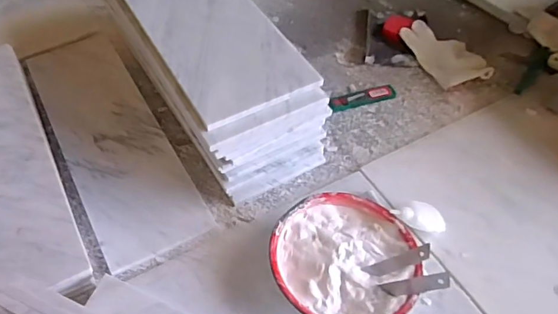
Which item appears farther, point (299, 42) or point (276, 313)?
point (299, 42)

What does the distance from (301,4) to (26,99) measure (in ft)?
1.808

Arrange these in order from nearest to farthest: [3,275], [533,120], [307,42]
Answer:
1. [3,275]
2. [533,120]
3. [307,42]

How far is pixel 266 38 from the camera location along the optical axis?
0.602 m

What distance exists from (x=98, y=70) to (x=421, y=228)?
579 mm

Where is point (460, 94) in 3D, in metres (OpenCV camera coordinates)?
(0.286, -0.100, 0.814)

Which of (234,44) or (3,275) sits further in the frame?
(234,44)

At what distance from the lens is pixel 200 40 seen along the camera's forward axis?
59.2 cm

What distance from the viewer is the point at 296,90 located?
21.79 inches

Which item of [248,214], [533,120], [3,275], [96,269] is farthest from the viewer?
[533,120]

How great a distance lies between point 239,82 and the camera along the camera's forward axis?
0.555 metres

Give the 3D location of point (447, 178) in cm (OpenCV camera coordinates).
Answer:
(23.3, 3.2, 70.8)

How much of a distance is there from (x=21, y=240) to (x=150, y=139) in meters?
0.246

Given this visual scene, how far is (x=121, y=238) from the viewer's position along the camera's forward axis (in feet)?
1.928

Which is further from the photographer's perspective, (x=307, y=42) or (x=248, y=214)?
(x=307, y=42)

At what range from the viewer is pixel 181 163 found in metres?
0.671

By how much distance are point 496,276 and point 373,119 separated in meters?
0.280

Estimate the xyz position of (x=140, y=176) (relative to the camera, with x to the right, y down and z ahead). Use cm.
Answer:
(-20.4, 2.8, 64.8)

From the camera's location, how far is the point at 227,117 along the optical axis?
519mm

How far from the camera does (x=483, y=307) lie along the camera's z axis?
0.591 meters

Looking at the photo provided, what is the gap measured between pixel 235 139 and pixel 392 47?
466 mm

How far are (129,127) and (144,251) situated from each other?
0.708 feet

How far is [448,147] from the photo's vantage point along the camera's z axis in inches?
29.14
